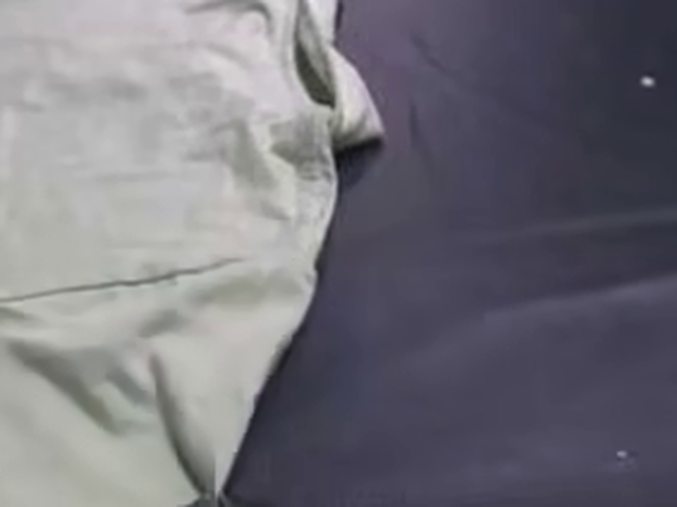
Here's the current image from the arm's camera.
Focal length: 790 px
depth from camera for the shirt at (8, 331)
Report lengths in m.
Somewhere near 0.27 m.
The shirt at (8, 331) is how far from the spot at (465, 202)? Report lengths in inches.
I'd say 7 in.
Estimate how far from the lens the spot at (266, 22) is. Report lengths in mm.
The depth is 449 mm.
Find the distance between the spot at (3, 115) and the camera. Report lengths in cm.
39 cm.
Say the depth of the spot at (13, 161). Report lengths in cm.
Its depth is about 36 cm.
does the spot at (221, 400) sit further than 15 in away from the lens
no
